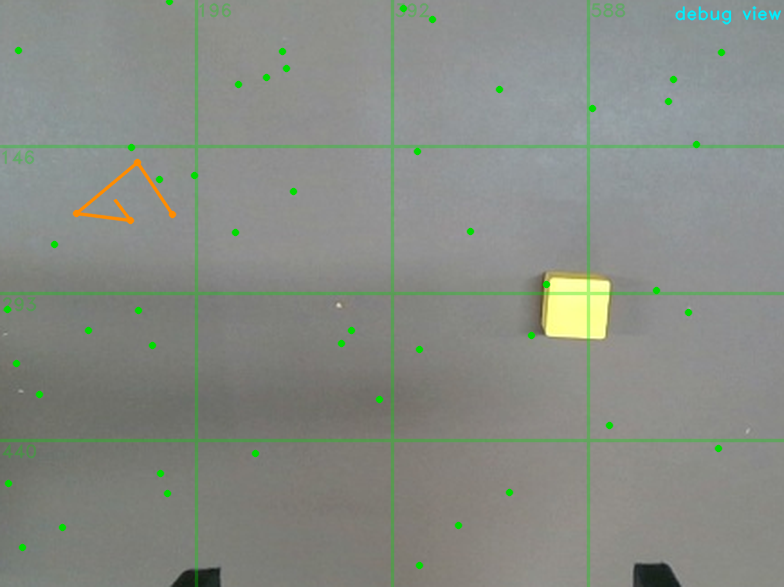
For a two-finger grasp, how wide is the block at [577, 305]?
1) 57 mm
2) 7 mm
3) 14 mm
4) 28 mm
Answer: 1
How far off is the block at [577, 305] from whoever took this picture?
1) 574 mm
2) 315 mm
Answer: 1
